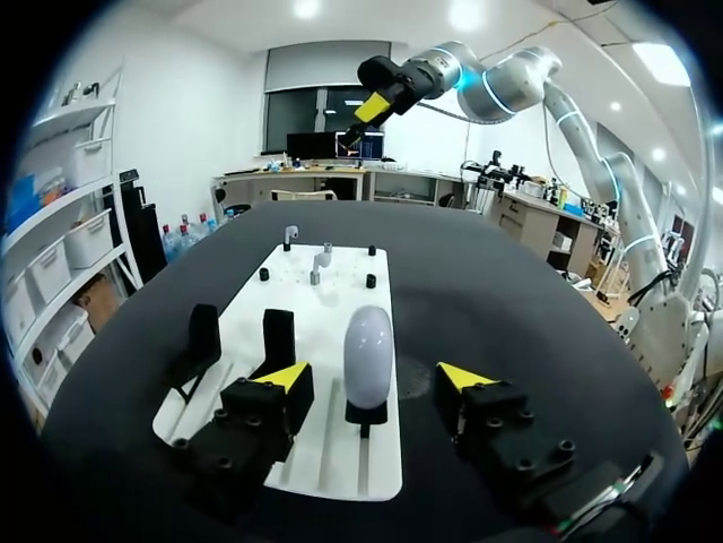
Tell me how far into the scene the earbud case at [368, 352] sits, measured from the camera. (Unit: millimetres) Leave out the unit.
98
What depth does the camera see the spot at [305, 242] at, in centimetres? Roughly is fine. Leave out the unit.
36
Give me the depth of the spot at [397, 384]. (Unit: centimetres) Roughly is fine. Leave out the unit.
16
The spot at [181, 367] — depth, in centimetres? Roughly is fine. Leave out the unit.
10
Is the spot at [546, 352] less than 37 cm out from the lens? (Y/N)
Y
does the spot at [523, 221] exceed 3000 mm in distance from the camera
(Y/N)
N
